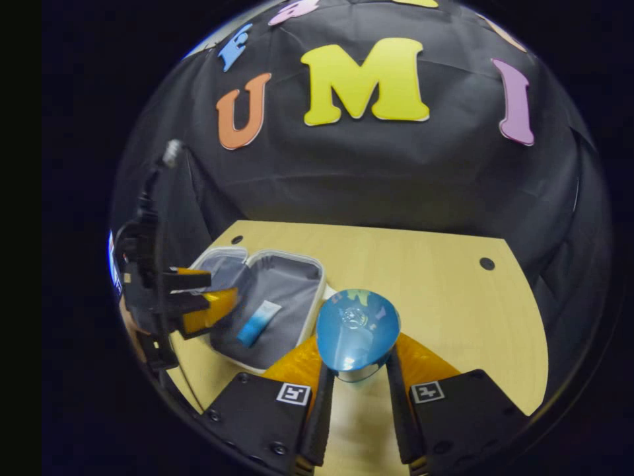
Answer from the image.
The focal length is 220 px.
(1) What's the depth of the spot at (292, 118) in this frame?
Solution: 0.604 metres
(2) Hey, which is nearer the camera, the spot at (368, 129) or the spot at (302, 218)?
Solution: the spot at (368, 129)
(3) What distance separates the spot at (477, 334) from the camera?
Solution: 0.294 metres
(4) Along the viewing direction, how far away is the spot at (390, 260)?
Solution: 0.531 metres
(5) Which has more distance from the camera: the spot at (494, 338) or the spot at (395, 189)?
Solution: the spot at (395, 189)
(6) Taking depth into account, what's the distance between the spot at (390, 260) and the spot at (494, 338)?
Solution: 0.340 metres
